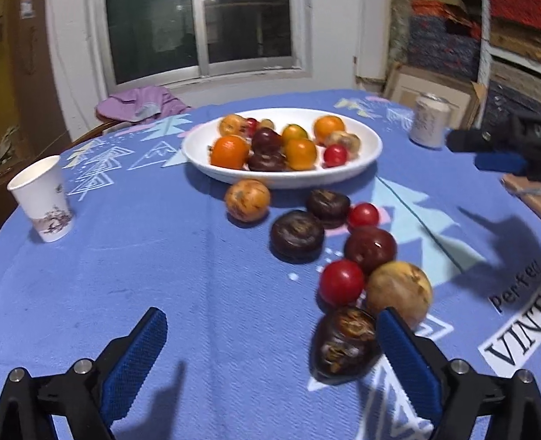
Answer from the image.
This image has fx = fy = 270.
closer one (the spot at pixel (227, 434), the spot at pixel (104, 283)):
the spot at pixel (227, 434)
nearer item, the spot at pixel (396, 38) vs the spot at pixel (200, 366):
the spot at pixel (200, 366)
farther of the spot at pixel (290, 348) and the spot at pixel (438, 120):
the spot at pixel (438, 120)
